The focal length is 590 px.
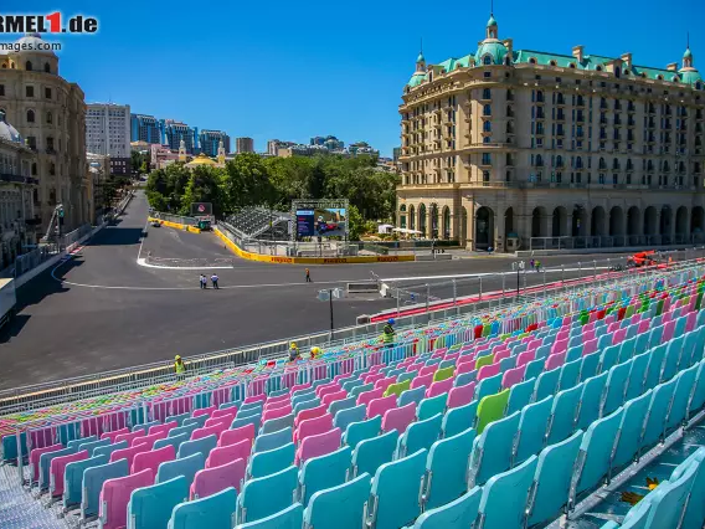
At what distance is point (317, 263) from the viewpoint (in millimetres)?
63258

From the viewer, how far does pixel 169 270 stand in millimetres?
56826

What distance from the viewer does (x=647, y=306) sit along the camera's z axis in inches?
823

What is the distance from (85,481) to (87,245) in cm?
7450

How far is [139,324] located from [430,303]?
17.0m

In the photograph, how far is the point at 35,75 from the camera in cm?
7805

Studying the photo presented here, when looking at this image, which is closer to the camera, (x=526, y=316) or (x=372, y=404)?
(x=372, y=404)

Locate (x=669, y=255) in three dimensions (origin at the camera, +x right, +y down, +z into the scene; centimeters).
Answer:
(2754, -81, 5111)

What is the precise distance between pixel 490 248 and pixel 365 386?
225 feet

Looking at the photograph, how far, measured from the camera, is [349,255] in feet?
217

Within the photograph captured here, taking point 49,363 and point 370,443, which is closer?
point 370,443

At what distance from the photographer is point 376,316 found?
32447 millimetres

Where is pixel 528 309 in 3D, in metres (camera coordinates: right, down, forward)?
(7.58, 1.96, 25.36)

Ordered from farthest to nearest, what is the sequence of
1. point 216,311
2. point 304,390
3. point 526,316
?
point 216,311
point 526,316
point 304,390

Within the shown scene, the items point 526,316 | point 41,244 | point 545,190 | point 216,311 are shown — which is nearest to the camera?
point 526,316

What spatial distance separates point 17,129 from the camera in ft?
256

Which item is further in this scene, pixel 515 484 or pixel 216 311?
pixel 216 311

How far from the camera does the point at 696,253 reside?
49.0 meters

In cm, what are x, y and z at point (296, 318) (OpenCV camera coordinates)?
(-343, 328, 3564)

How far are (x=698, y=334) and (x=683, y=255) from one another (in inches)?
1728

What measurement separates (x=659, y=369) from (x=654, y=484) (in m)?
4.01

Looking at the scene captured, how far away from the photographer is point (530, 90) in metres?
78.7

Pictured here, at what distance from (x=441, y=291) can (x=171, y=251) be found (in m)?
45.1
